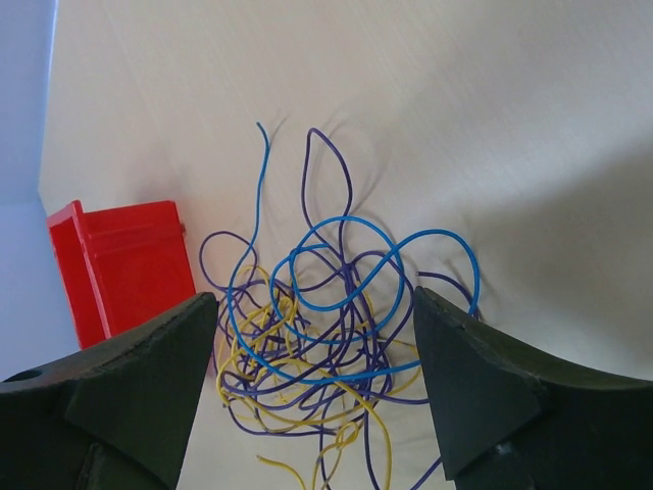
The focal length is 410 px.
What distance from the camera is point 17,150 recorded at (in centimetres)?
64.2

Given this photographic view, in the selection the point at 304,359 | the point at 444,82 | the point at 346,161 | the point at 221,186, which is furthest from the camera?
the point at 221,186

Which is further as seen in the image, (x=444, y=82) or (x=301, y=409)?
(x=301, y=409)

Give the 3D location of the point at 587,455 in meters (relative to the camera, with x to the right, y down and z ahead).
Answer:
(0.036, 0.029, 0.055)

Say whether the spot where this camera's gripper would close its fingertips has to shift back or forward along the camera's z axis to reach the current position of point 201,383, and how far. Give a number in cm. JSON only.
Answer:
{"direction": "back", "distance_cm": 1.9}

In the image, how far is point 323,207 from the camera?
0.222 m

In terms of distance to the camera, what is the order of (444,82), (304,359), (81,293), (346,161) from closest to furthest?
(444,82)
(346,161)
(304,359)
(81,293)

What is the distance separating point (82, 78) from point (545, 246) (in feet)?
1.670

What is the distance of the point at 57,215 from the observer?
0.339 metres

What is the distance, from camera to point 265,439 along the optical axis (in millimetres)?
325

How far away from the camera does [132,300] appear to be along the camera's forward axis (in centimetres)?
31.6

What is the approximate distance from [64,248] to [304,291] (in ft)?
0.873

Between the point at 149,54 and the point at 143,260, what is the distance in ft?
0.555

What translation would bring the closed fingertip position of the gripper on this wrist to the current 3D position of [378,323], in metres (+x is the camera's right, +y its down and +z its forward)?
(0.031, 0.020, 0.062)

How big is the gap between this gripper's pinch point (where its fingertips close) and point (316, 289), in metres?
0.091

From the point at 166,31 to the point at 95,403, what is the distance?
0.309 metres

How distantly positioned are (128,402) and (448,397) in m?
0.079

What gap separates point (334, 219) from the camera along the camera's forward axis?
0.212m

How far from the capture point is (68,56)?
467mm

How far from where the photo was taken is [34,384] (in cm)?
6.7

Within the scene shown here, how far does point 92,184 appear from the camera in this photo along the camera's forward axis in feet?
1.649

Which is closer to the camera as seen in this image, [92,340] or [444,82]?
[444,82]

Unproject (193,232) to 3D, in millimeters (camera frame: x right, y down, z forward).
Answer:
(-113, -13, 338)

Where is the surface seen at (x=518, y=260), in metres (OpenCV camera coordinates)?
(0.073, 0.005, 0.154)

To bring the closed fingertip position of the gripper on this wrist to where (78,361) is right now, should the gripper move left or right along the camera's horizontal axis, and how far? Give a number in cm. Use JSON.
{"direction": "left", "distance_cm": 4.7}

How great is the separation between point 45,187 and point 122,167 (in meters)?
0.396
